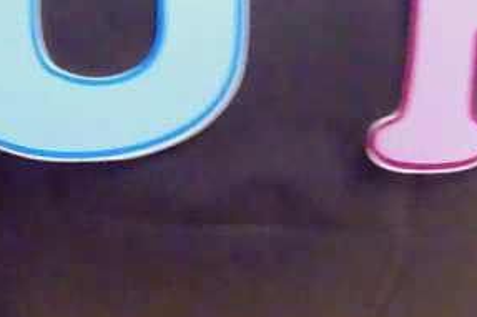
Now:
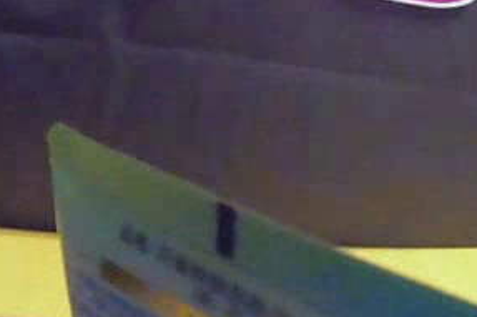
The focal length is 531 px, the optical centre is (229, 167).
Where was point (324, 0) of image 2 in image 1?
out of view
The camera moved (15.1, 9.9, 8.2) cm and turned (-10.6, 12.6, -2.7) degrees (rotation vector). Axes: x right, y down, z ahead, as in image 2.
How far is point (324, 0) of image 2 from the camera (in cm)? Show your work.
In image 1: out of view, so can't triangulate
Depth by eye ≈ 44.5 cm
